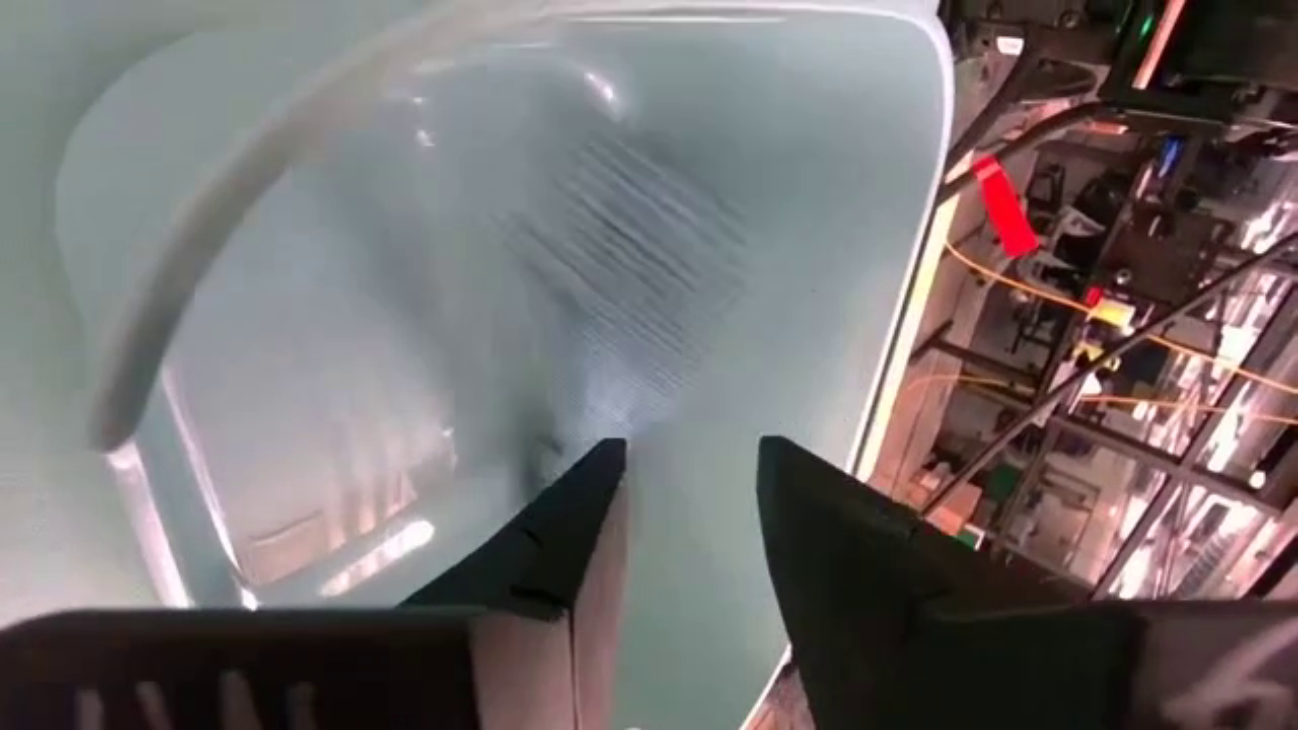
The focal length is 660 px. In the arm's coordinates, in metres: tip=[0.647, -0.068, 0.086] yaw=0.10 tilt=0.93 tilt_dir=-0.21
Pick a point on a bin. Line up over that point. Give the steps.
Bin: at (404, 305)
Where the gripper would land: (452, 331)
Error right in the picture ≈ -0.009 m
Error up in the picture ≈ 0.010 m
Picture right, in the arm's axes = (cos(yaw), sin(yaw)) = (cos(0.10), sin(0.10)) = (0.995, 0.100)
Picture up, in the arm's axes = (-sin(yaw), cos(yaw)) = (-0.100, 0.995)
Move = error right × picture right + error up × picture up = -0.009 × (0.995, 0.100) + 0.010 × (-0.100, 0.995) = (-0.010, 0.009) m
Target = tip + move = (0.647, -0.068) + (-0.010, 0.009) = (0.637, -0.059) m
Distance to move = √((-0.010)² + 0.009²) = 0.013 m
Lined up to begin with (within 0.02 m)? 0.013 < 0.02, so yes
